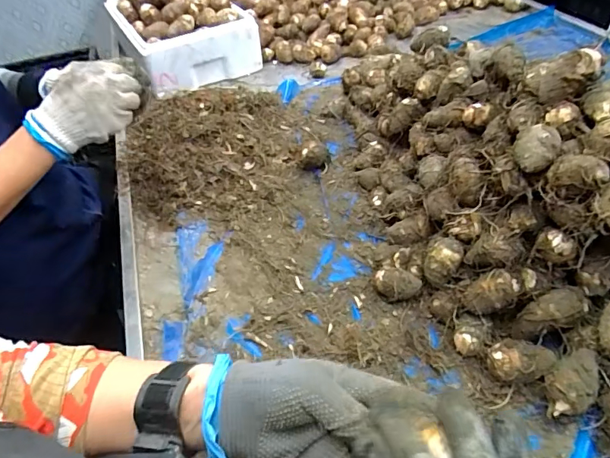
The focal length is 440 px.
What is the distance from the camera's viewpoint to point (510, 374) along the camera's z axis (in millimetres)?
457

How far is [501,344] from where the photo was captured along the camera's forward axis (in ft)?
1.562

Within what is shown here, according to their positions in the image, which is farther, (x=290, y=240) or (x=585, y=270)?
(x=290, y=240)

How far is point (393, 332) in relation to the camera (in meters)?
0.533

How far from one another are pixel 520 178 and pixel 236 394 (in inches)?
15.24

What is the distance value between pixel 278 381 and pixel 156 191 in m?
0.556

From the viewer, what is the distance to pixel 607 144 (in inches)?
16.91

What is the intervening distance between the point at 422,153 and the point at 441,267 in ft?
0.646

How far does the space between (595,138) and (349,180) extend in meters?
0.386

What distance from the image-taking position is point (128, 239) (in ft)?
2.244

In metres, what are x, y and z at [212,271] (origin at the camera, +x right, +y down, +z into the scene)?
(-0.134, 0.061, 0.638)

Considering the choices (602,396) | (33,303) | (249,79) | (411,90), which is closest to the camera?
(602,396)

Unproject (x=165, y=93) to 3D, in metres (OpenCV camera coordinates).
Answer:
(-0.333, -0.322, 1.047)

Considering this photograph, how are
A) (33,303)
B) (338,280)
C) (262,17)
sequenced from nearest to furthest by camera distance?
(338,280), (33,303), (262,17)

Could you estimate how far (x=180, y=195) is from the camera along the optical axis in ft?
2.471

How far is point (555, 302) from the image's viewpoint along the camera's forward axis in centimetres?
47.7

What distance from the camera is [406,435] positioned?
0.246 metres

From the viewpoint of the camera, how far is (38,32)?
2197 millimetres

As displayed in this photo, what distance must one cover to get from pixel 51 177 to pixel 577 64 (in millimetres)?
748

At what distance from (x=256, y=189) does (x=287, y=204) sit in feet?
0.224

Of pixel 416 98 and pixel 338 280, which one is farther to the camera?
pixel 416 98

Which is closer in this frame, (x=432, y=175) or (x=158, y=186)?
(x=432, y=175)

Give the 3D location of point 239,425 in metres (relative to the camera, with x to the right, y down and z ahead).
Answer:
(-0.043, 0.129, 0.290)
